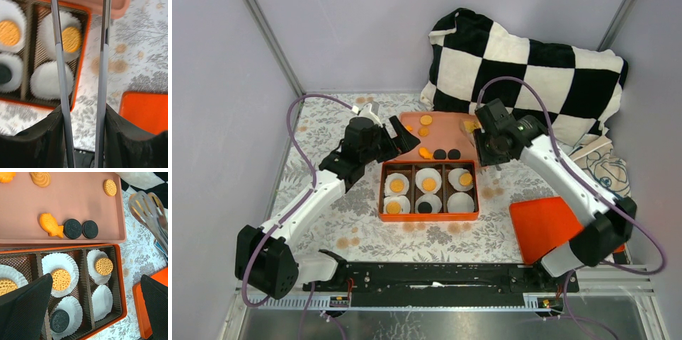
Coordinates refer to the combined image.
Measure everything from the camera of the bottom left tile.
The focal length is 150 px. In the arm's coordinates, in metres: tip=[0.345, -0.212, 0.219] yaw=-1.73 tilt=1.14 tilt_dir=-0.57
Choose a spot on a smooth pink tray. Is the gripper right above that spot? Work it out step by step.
Smooth pink tray: pixel (20, 207)
Going straight down, the gripper lands at: (32, 275)
Offset right in the image ~ -0.032 m
Offset up in the image ~ 0.131 m
Image right, in the arm's axes = (cos(yaw), sin(yaw)) = (cos(-1.73), sin(-1.73)) = (-0.159, -0.987)
Image up, in the arm's axes = (-sin(yaw), cos(yaw)) = (0.987, -0.159)
Move = offset right * image right + offset up * image up = -0.032 * (-0.159, -0.987) + 0.131 * (0.987, -0.159) = (0.134, 0.011) m
Goal = tip + move = (0.345, -0.212) + (0.134, 0.011) = (0.479, -0.201) m
Distance to move = sqrt(0.134**2 + 0.011**2) = 0.134 m
Lined up (within 0.02 m)? 0.134 >= 0.02, so no
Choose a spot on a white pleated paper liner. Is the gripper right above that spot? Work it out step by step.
White pleated paper liner: pixel (102, 301)
Going straight down, the gripper lands at: (32, 275)
Offset right in the image ~ 0.191 m
Offset up in the image ~ -0.073 m
Image right, in the arm's axes = (cos(yaw), sin(yaw)) = (cos(-1.73), sin(-1.73)) = (-0.159, -0.987)
Image up, in the arm's axes = (-sin(yaw), cos(yaw)) = (0.987, -0.159)
Move = offset right * image right + offset up * image up = 0.191 * (-0.159, -0.987) + (-0.073) * (0.987, -0.159) = (-0.102, -0.177) m
Goal = tip + move = (0.345, -0.212) + (-0.102, -0.177) = (0.243, -0.389) m
Distance to move = sqrt((-0.102)**2 + (-0.177)**2) = 0.204 m
Lined up (within 0.02 m)? 0.204 >= 0.02, so no
